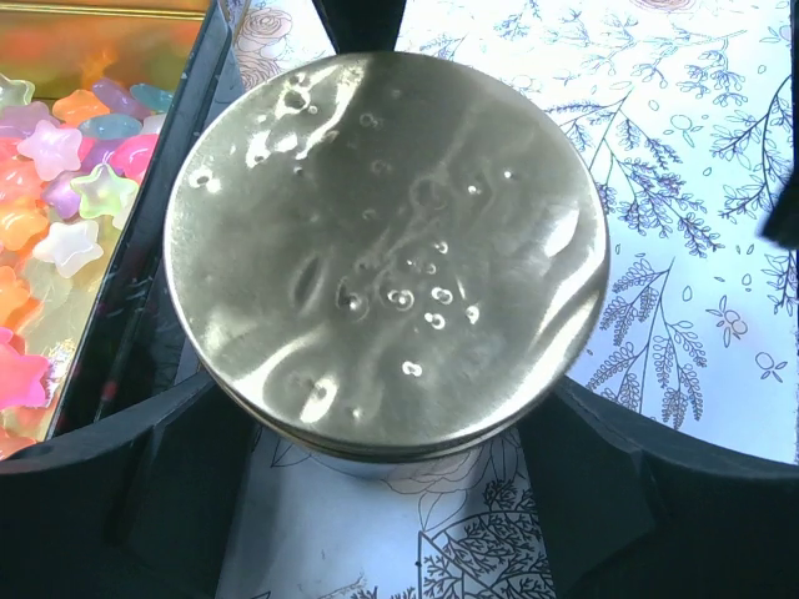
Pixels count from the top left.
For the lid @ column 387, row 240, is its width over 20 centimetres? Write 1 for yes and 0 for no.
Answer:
0
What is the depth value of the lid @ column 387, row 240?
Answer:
About 3.5 inches from the camera.
